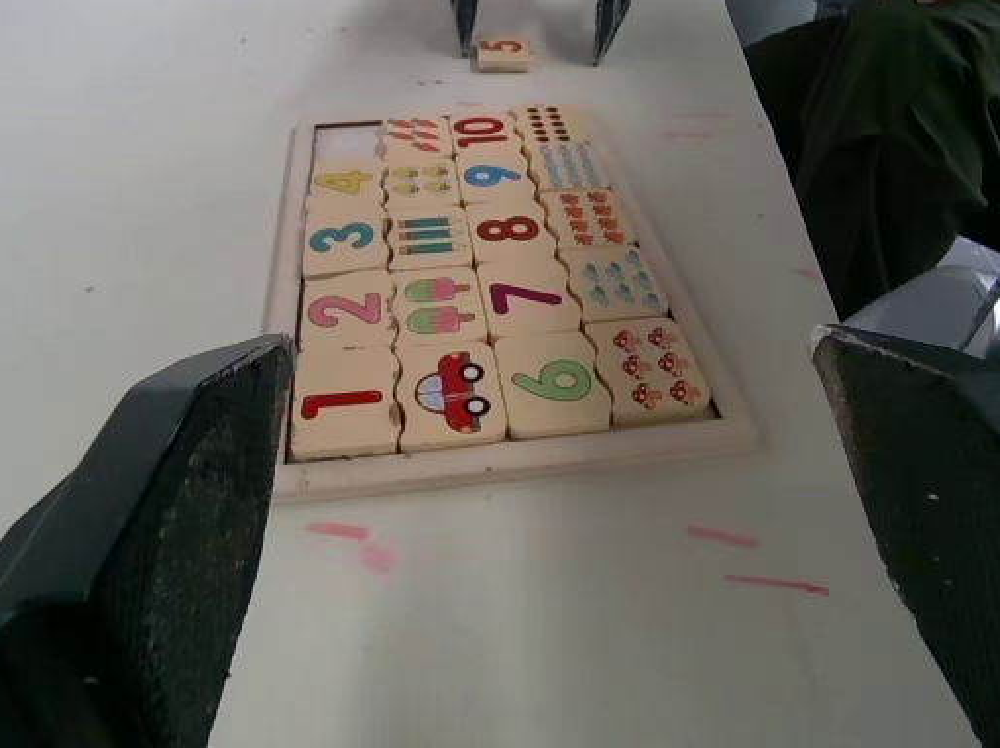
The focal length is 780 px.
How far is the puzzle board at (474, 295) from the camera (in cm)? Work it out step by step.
Physical size ≈ 13.2 cm
Edge pixels: (266, 317), (677, 274)
Size in the image = √((677 − 266)² + (317 − 274)²) = 413 px
Depth = focal length × physical size ÷ size in the image = 780 × 13.2 ÷ 413 = 24.9 cm
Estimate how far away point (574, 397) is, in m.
0.212
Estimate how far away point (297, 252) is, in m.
0.265
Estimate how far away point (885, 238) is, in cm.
83.8
